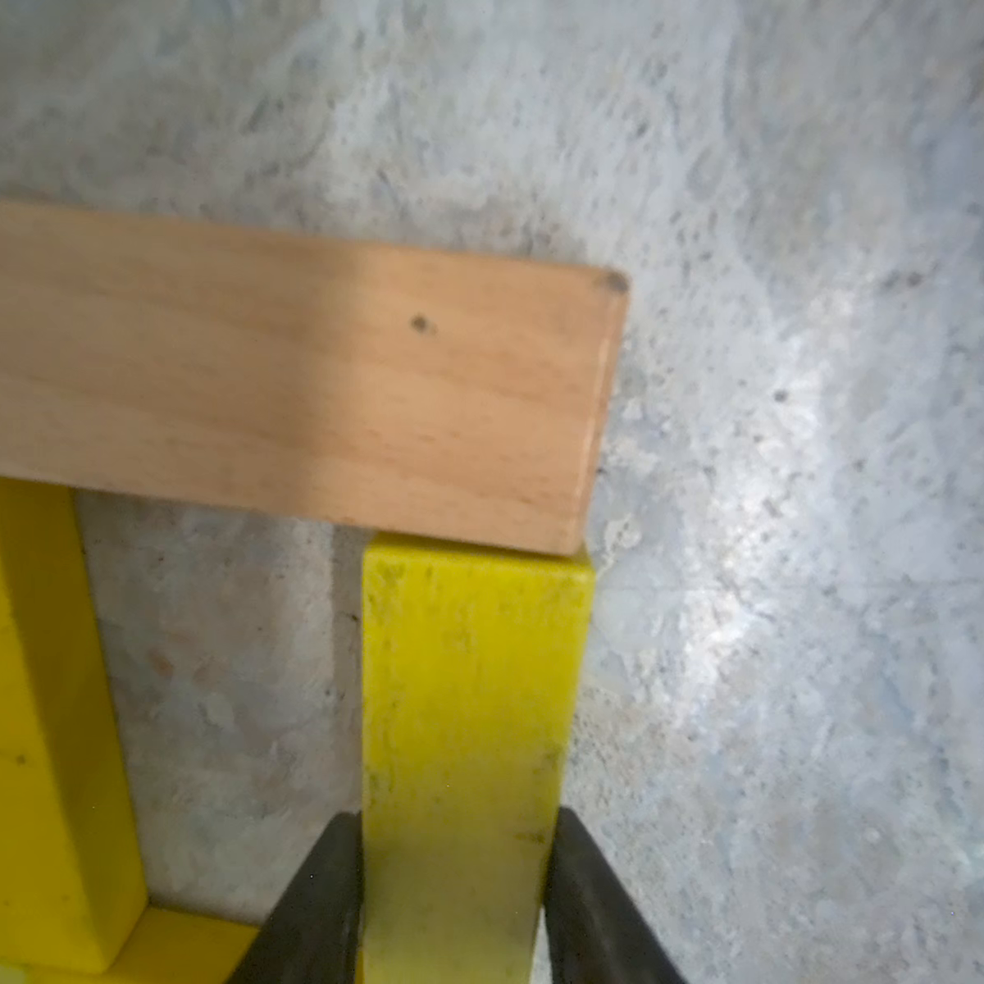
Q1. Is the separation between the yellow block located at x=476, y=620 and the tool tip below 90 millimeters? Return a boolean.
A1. true

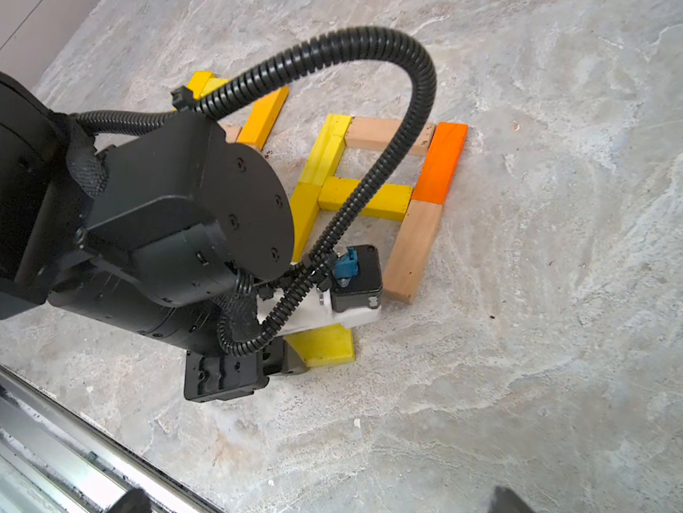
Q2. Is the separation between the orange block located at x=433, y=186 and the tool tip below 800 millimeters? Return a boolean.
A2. true

